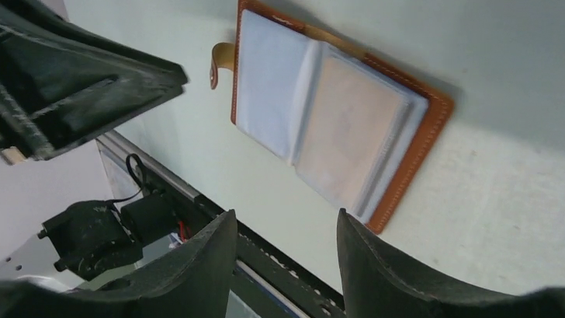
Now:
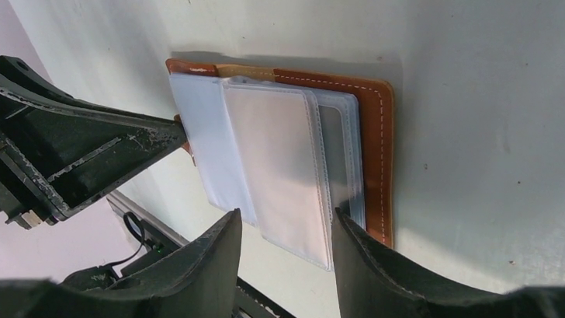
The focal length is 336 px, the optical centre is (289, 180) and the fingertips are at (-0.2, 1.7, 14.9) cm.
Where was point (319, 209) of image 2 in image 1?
[367, 174]
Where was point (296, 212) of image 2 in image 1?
[345, 169]
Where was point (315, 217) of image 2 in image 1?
[362, 179]
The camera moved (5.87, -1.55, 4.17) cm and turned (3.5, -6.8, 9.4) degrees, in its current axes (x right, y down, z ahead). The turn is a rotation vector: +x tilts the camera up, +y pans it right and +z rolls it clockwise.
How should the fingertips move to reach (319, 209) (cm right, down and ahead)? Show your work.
In image 1: (367, 174)
Lens distortion: small
Without the rotation = (367, 174) rotated by (-3.5, 6.8, -9.4) degrees = (410, 178)
Shift in x = 410 − 319 = 91 px
Pixels from centre = 410 − 289 = 121 px
Depth = (focal length × move right − pixels from centre × move ahead) / shift = (336 × 5.87 − 121 × 4.17) / 91 = (1972.32 − 504.57) / 91 = 1467.75 / 91 = 16.1 cm
Right of the camera = (x − centre x) × depth / focal length = (319 − 289) × 16.1 / 336 = 1.4 cm
Down from the camera = (y − centre y) × depth / focal length = (209 − 180) × 16.1 / 336 = 1.4 cm
From the fingertips = (right, down, depth) − fingertips = (1.4, 1.4, 16.1) − (-0.2, 1.7, 14.9) = (1.6, -0.3, 1.2) cm
Between the fingers? maybe
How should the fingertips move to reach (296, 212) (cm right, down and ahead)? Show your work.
In image 1: (345, 169)
Lens distortion: small
Without the rotation = (345, 169) rotated by (-3.5, 6.8, -9.4) degrees = (386, 177)
Shift in x = 386 − 296 = 90 px
Pixels from centre = 386 − 289 = 97 px
Depth = (focal length × move right − pixels from centre × move ahead) / shift = (336 × 5.87 − 97 × 4.17) / 90 = (1972.32 − 404.49) / 90 = 1567.83 / 90 = 17.4 cm
Right of the camera = (x − centre x) × depth / focal length = (296 − 289) × 17.4 / 336 = 0.4 cm
Down from the camera = (y − centre y) × depth / focal length = (212 − 180) × 17.4 / 336 = 1.7 cm
From the fingertips = (right, down, depth) − fingertips = (0.4, 1.7, 17.4) − (-0.2, 1.7, 14.9) = (0.6, 0.0, 2.5) cm
Between the fingers? no
